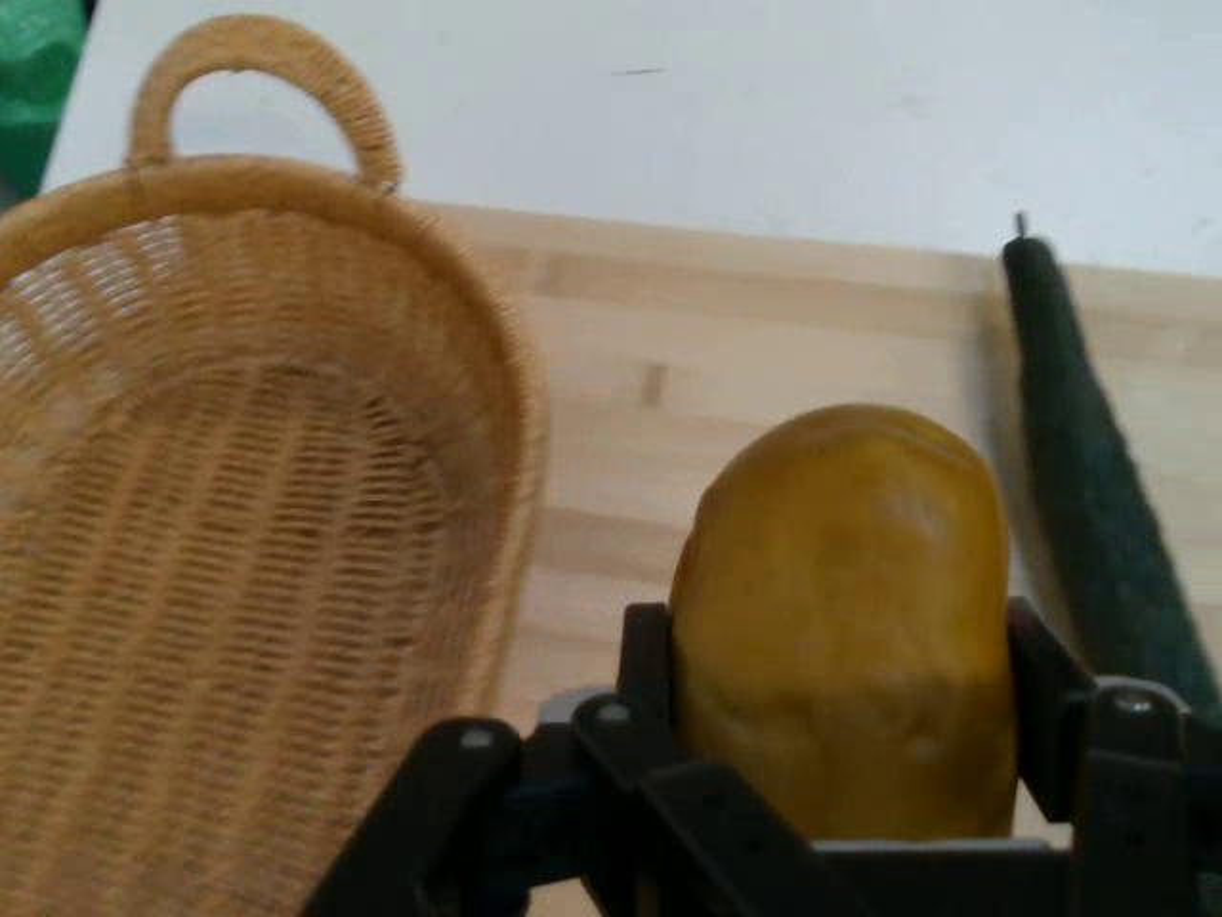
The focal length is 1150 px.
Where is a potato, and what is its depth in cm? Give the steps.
Location: (842, 610)
Edge pixels: (672, 631), (1006, 617)
Apparent size = sqrt((1006 - 672)^2 + (631 - 617)^2) = 334 px
Actual size ≈ 4.7 cm
Distance = focal length * actual size / apparent size = 1150 * 4.7 / 334 = 16.2 cm
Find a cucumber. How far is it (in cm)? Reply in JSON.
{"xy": [1098, 497], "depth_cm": 37.4}
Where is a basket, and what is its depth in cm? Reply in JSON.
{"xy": [249, 574], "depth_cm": 42.5}
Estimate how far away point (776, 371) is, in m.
0.450
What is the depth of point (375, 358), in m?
0.457
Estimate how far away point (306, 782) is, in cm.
38.5
